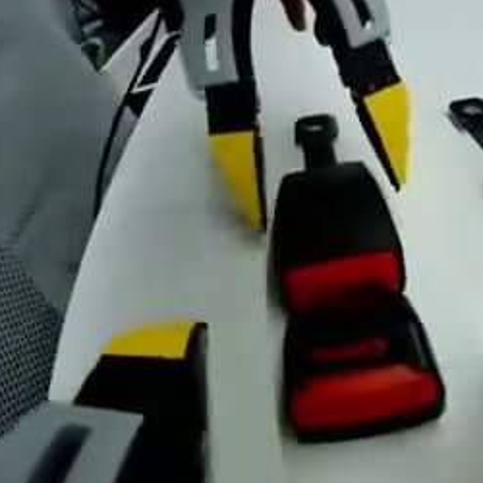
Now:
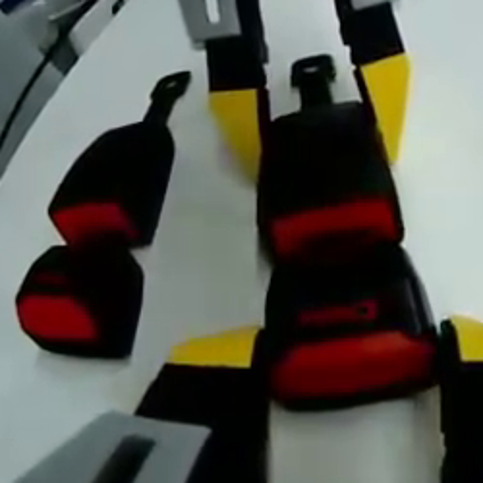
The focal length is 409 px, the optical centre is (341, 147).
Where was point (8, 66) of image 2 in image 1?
[80, 93]
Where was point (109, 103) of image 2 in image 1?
hidden
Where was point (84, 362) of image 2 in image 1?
[371, 434]
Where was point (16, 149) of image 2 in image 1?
[102, 191]
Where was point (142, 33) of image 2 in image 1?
hidden
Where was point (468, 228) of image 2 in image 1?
out of view
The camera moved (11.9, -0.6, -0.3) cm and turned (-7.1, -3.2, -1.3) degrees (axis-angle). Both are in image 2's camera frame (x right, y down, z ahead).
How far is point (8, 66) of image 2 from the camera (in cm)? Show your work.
Same point in image 1: (80, 93)
Lens distortion: too large to triangulate
Depth: about 27.8 cm
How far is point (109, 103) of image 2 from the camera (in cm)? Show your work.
Same point in image 1: hidden, so can't triangulate
Depth: about 27.5 cm
